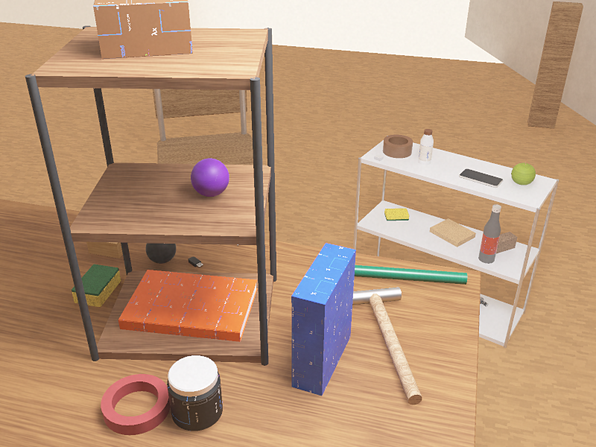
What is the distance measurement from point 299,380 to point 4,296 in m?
0.66

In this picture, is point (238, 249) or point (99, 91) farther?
point (238, 249)

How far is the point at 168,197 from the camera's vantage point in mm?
1113

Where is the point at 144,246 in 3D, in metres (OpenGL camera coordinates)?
(-0.355, -0.054, -1.469)

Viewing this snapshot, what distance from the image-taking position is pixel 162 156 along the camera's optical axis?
9.207 feet

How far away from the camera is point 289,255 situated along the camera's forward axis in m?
1.44

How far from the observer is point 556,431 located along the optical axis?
211.2 cm

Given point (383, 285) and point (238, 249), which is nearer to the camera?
point (383, 285)

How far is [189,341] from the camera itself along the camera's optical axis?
117.8 cm

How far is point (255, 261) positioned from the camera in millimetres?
1421

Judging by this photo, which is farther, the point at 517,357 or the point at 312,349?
the point at 517,357

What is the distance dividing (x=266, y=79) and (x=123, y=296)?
20.91 inches

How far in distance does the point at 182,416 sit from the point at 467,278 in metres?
0.69

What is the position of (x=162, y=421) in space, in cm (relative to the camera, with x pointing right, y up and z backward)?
(-22.3, -32.6, -104.2)

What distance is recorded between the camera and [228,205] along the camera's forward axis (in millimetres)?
1089

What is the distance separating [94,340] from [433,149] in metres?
1.71

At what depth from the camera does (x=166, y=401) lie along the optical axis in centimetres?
104.6

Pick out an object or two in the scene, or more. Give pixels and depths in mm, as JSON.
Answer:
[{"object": "hammer", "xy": [390, 337], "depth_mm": 1178}, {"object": "box", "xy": [143, 27], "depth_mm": 925}, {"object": "book", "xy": [190, 305], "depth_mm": 1230}]
